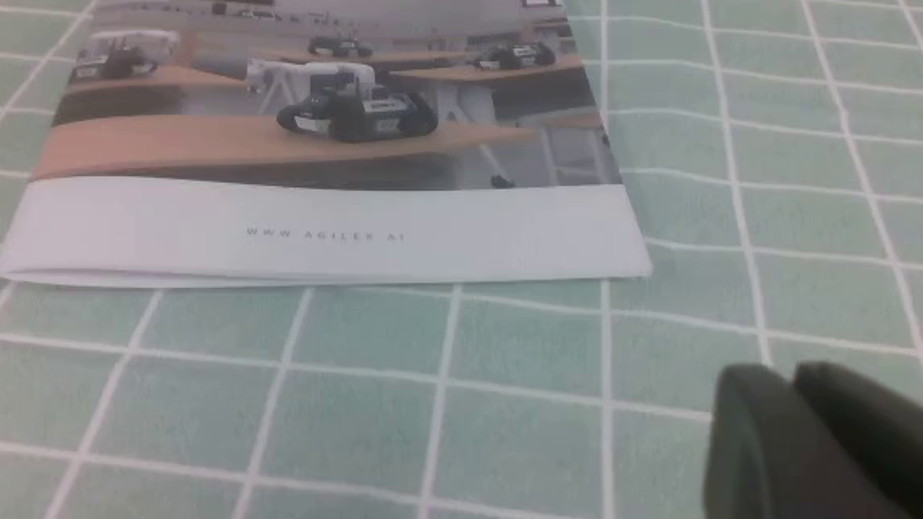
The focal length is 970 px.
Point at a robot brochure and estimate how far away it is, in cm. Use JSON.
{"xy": [309, 99], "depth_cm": 38.5}
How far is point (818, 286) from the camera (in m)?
0.32
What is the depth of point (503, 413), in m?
0.28
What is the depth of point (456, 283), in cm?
31.5
